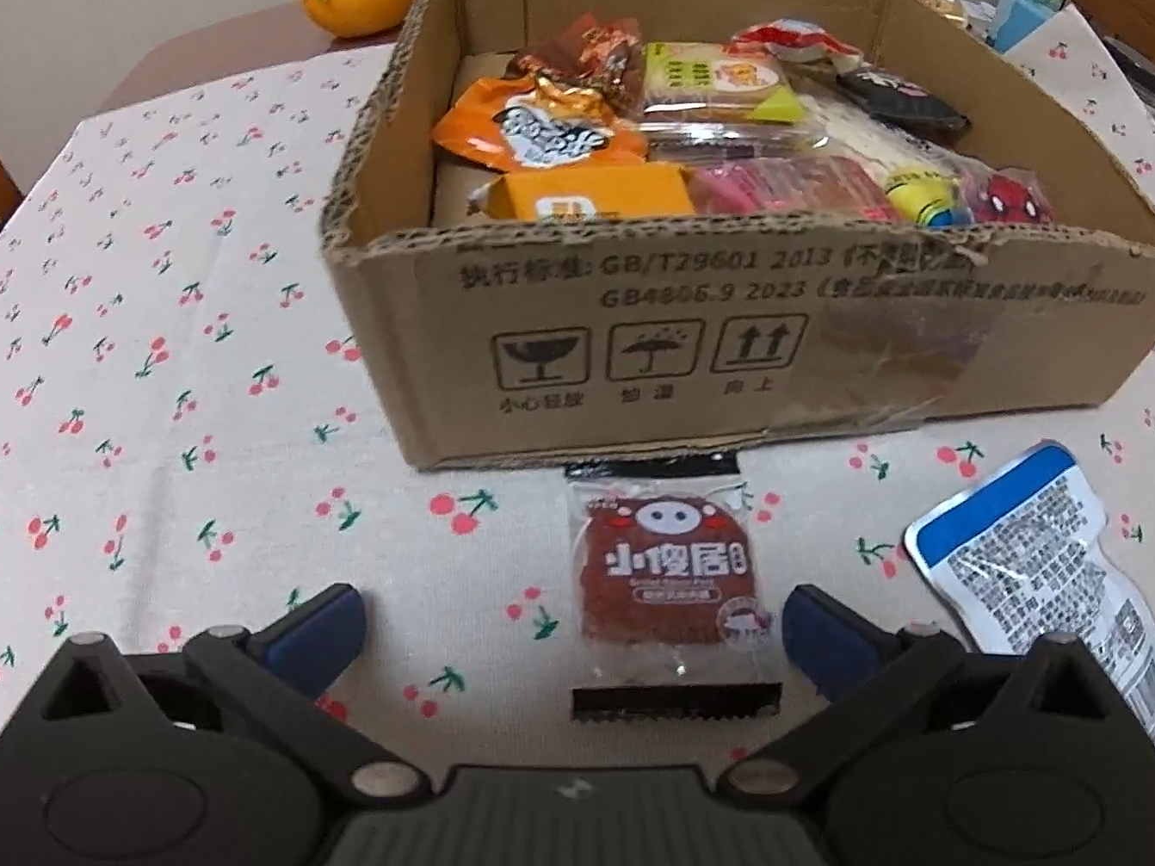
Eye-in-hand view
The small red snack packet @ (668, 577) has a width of 1.8 inches.
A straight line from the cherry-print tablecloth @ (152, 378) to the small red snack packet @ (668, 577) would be 7.3 inches long.
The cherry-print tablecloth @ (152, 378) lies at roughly 7.6 inches from the camera.
